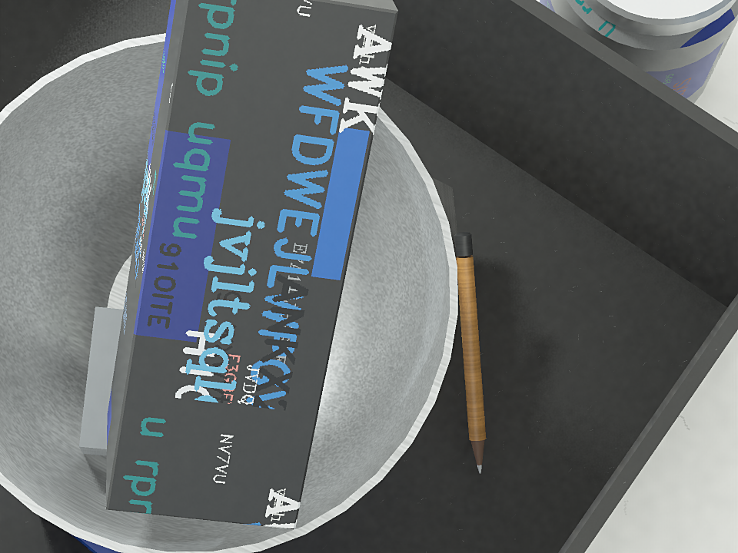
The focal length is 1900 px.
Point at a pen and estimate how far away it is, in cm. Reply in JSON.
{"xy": [470, 344], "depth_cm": 82.1}
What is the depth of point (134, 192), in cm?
77.6
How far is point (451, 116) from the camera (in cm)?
88.2
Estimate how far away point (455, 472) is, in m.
0.845
